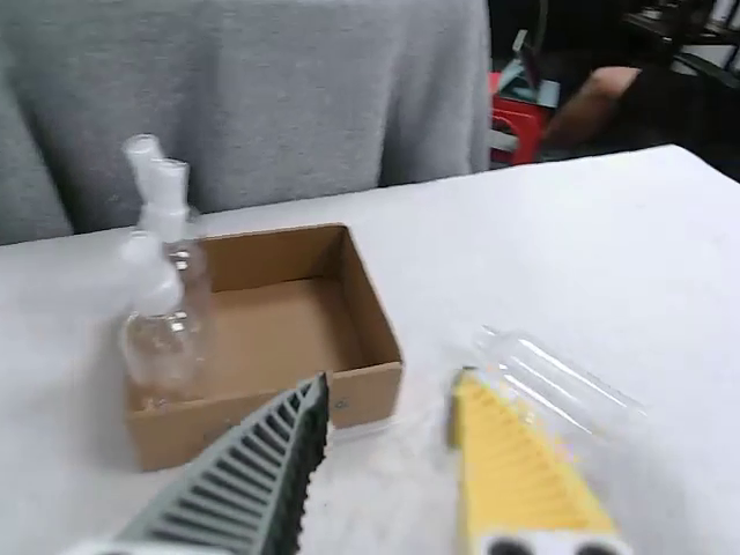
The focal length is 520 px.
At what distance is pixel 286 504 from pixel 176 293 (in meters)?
0.191

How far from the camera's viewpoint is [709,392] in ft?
1.219

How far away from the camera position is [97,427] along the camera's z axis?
0.325 metres

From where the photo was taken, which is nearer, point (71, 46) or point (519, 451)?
point (519, 451)

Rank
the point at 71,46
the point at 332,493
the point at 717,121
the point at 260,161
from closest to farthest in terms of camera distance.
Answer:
the point at 332,493
the point at 71,46
the point at 260,161
the point at 717,121

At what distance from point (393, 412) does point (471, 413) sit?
243 millimetres

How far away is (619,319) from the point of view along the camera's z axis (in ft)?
1.390

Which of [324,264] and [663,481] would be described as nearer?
[663,481]

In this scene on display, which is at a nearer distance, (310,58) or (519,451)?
(519,451)

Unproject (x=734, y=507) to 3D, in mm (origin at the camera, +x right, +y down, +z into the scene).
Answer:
(215, 134, 305)

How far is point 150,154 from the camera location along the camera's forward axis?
286 millimetres

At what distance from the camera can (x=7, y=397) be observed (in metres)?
0.337

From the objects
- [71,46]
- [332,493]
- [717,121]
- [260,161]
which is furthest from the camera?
[717,121]

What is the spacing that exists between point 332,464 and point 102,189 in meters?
0.340

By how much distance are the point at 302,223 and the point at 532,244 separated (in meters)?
0.221

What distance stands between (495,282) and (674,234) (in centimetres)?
21.6

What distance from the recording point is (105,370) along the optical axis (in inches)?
14.09

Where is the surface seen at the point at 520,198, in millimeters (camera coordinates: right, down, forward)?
(161, -87, 562)

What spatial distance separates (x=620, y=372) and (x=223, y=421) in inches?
10.93

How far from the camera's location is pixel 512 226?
520 millimetres

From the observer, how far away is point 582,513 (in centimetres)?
7.6

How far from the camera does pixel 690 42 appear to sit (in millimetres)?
1539

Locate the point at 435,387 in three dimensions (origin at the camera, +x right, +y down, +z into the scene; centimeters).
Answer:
(4.5, 7.5, 36.1)
